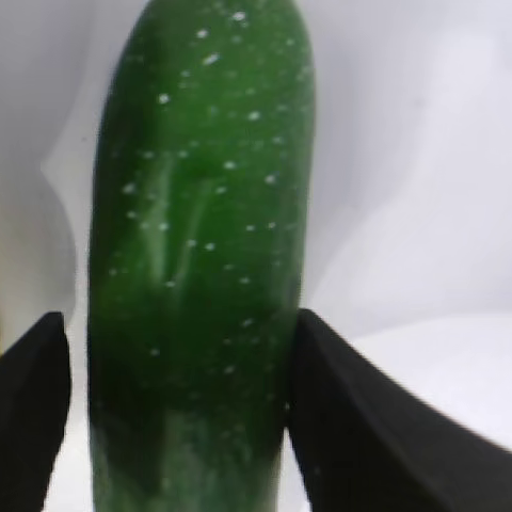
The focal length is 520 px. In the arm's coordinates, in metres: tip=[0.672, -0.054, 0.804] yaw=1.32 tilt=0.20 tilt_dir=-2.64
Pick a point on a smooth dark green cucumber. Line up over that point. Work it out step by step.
Smooth dark green cucumber: pixel (198, 268)
Where the gripper would land: (174, 346)
Gap right in the image ≈ 0.008 m
Gap up in the image ≈ 0.027 m
Image right, in the arm's axes = (cos(yaw), sin(yaw)) = (cos(1.32), sin(1.32)) = (0.248, 0.969)
Image up, in the arm's axes = (-sin(yaw), cos(yaw)) = (-0.969, 0.248)
Move = gap right * image right + gap up * image up = 0.008 * (0.248, 0.969) + 0.027 * (-0.969, 0.248) = (-0.024, 0.014) m
Goal = tip + move = (0.672, -0.054) + (-0.024, 0.014) = (0.648, -0.040) m
Length of the move = sqrt((-0.024)^2 + 0.014^2) = 0.028 m
Already lined up (within 0.02 m)? 0.028 >= 0.02, so no
